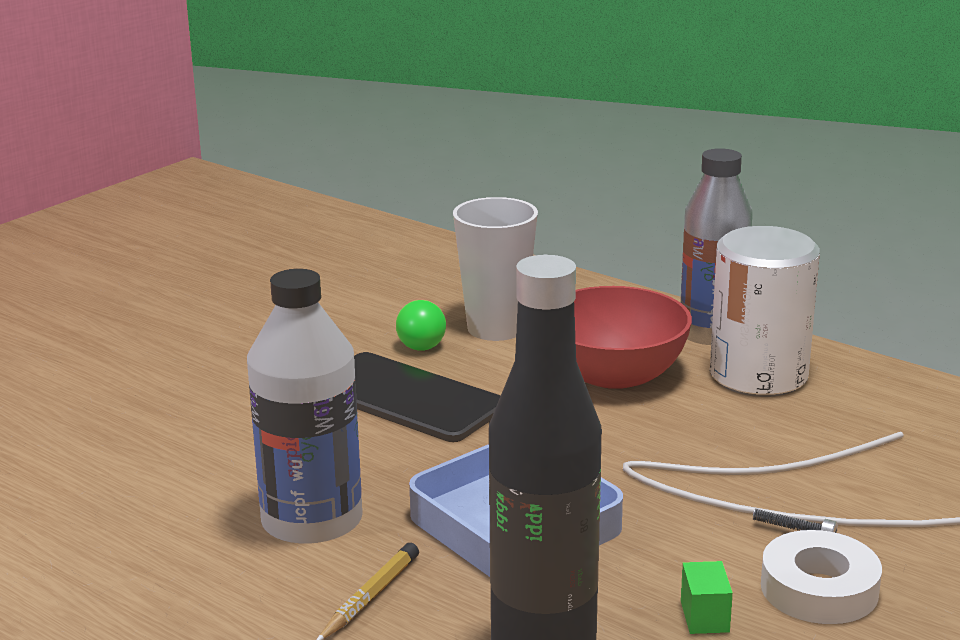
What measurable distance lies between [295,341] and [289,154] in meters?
3.397

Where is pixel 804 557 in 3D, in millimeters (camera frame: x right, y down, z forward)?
(195, 143, 907)

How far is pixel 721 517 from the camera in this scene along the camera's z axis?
3.186ft

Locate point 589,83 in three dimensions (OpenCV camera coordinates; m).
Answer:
(0.337, -0.728, 4.647)

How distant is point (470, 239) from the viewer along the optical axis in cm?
117.0

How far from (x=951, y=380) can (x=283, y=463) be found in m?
0.523

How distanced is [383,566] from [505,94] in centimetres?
392.3

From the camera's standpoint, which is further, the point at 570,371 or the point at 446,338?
the point at 446,338

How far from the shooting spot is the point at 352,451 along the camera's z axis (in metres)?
0.944

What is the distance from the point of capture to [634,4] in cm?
449.9

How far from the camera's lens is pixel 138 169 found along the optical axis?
5.158 ft

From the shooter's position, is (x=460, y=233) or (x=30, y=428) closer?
(x=30, y=428)

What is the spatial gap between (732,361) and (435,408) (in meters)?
0.222

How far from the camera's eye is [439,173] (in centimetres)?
408.0

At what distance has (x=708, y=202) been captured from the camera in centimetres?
115.5

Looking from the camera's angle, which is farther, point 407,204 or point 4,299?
point 407,204

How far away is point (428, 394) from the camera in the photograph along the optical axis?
1.111 metres
